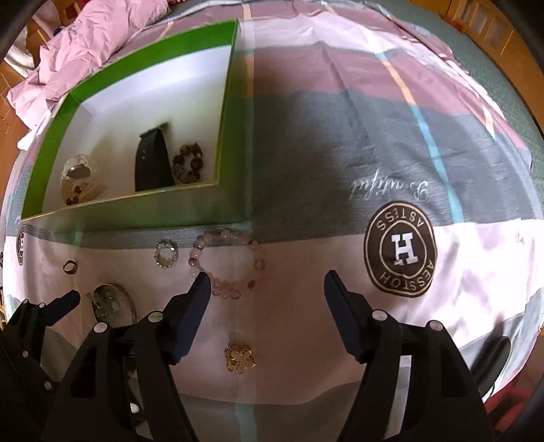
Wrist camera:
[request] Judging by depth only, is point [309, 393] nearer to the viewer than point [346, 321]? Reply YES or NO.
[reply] NO
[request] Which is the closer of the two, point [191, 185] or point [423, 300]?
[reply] Point [191, 185]
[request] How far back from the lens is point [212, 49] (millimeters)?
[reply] 179 millimeters
